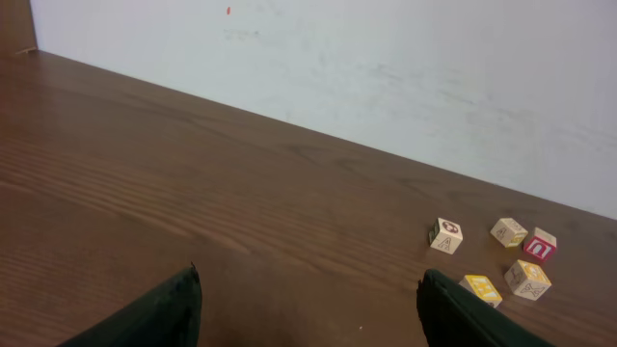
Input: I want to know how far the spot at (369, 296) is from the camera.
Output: 0.312 metres
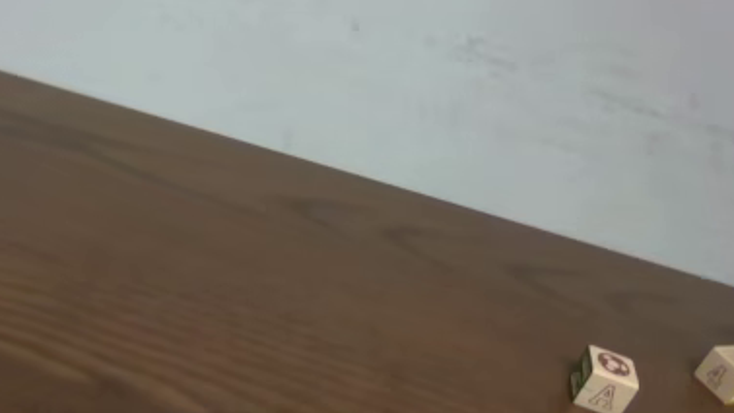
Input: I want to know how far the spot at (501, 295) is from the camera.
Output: 0.500 metres
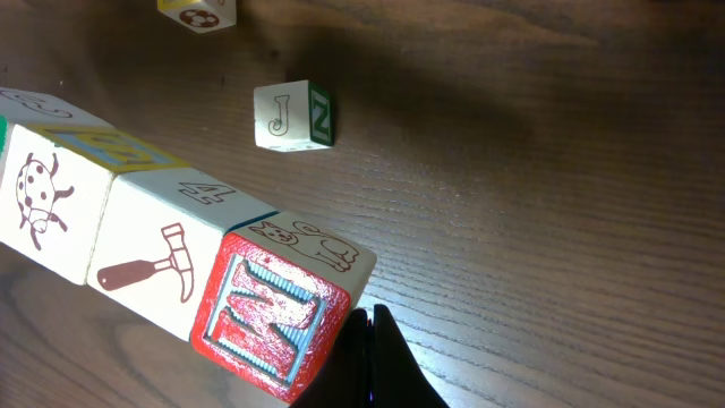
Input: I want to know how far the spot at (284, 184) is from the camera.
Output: 0.210 metres
